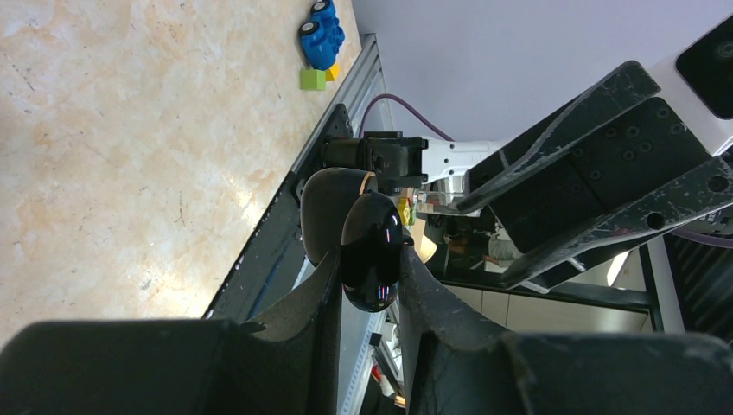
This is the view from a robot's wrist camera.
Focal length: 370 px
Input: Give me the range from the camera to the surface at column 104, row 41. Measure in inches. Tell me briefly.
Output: It's 10.1 inches away.
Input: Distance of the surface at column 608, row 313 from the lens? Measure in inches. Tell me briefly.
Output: Close to 160.7 inches.
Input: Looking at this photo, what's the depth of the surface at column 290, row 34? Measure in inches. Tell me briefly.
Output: 18.4 inches or so.
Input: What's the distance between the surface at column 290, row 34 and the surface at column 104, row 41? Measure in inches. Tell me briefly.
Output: It comes to 9.8 inches.
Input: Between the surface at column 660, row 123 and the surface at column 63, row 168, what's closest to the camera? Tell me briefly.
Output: That would be the surface at column 660, row 123.
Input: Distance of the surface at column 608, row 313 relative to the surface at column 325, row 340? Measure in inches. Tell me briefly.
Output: It's about 193.6 inches.
